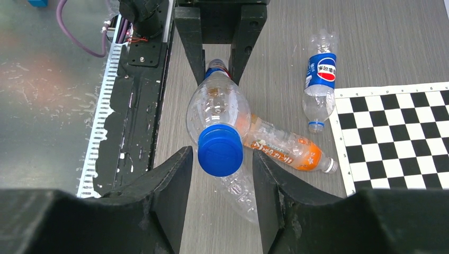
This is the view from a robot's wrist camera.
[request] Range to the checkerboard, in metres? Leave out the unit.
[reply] 0.507
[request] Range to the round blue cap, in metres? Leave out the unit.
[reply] 0.143
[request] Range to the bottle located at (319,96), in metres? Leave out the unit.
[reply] 0.460
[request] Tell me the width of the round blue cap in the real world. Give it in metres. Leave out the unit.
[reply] 0.028
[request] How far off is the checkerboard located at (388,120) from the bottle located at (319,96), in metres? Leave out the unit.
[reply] 0.189
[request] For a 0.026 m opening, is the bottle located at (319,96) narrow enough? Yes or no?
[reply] no
